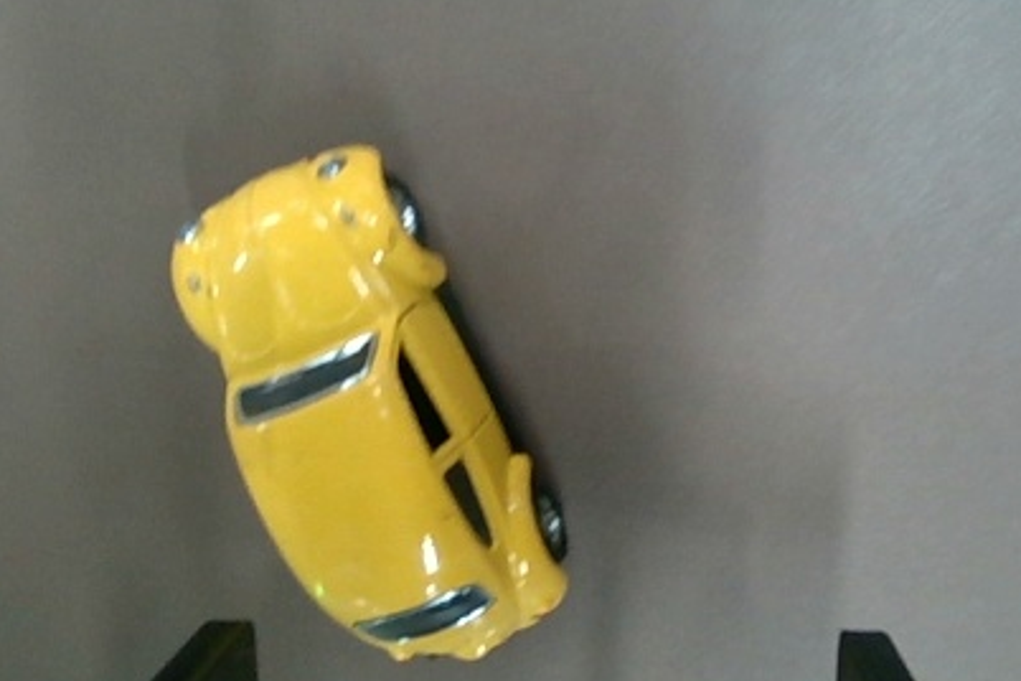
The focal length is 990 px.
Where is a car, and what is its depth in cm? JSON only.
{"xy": [361, 418], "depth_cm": 17.2}
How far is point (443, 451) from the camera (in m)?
0.180
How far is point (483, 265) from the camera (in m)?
0.199
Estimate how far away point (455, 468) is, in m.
0.182
